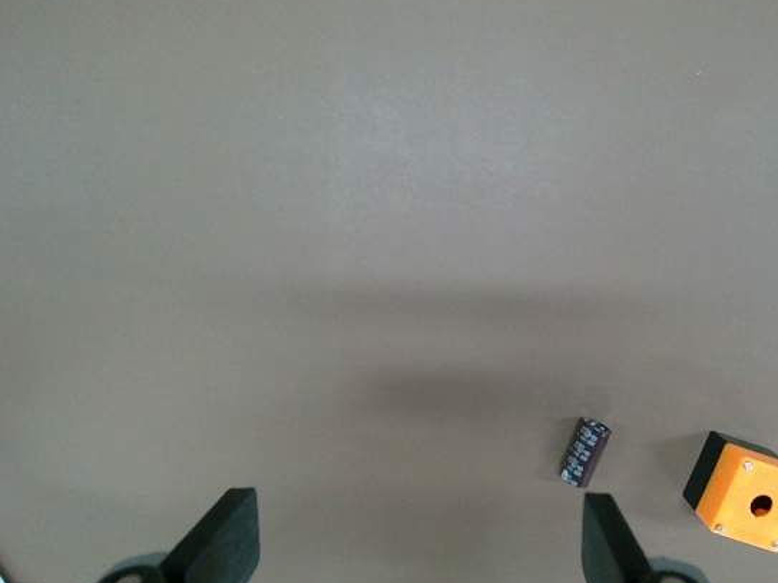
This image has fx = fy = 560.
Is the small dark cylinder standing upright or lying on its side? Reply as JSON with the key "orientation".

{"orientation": "lying on its side"}

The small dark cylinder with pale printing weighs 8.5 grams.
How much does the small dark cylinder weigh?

The small dark cylinder weighs 8.5 grams.

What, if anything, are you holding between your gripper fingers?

I am not holding anything between my gripper fingers.

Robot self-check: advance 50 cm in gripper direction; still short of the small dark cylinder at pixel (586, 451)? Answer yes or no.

No.

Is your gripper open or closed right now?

It is open.

